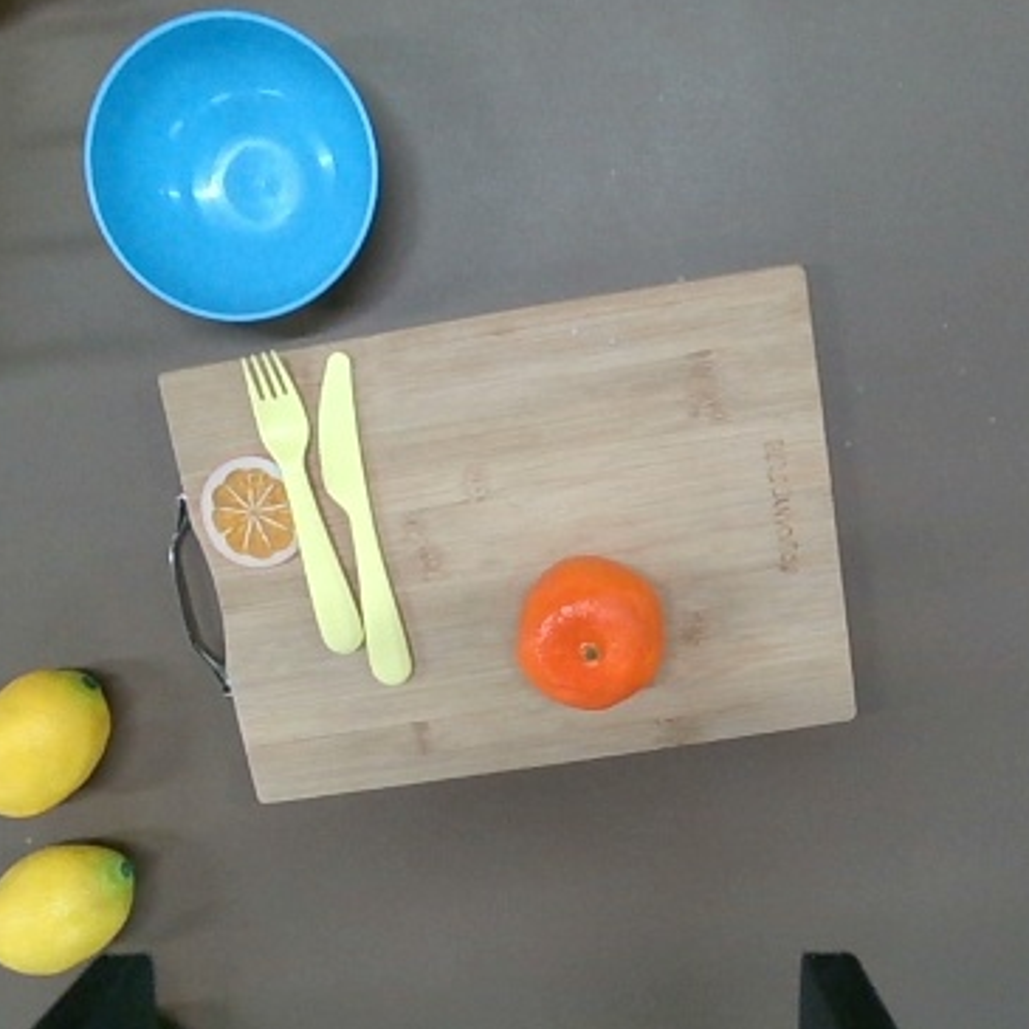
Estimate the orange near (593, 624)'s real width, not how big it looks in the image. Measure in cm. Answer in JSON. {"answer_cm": 6.8}
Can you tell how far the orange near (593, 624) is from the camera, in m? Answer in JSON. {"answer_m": 0.509}
